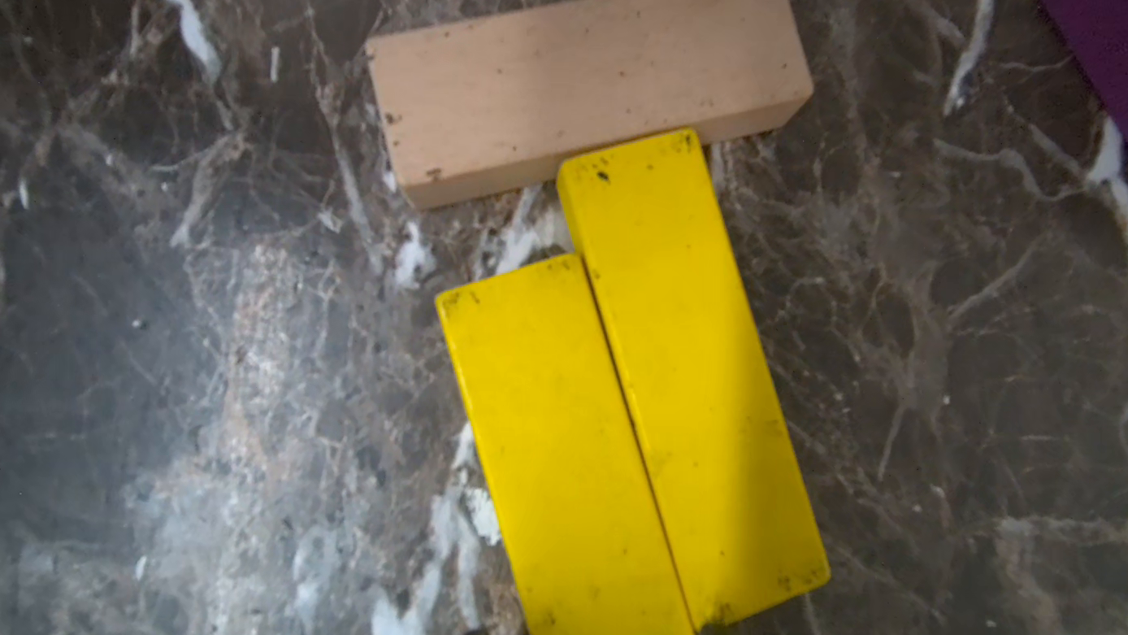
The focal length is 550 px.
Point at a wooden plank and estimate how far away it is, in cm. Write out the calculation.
Location: (510, 92)
Endpoints: (384, 126), (797, 34)
Size in the image = √((797 - 384)² + (126 - 34)²) = 423 px
Real size ≈ 8.8 cm
Distance from the camera = focal length × real size / size in the image = 550 × 8.8 / 423 = 11.4 cm
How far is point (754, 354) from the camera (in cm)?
11.0
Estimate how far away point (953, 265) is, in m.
0.13
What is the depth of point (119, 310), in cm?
11.0
